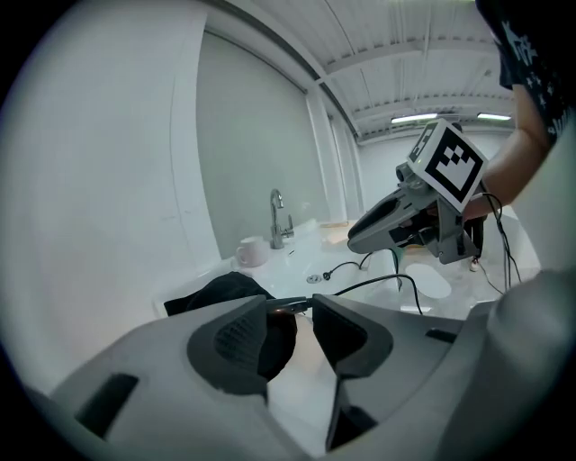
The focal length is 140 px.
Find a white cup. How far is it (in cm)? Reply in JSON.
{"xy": [253, 252], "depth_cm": 45.8}
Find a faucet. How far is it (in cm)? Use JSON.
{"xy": [276, 244], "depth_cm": 61.7}
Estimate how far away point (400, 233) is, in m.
0.13
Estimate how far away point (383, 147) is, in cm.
334.9
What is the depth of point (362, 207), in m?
3.10
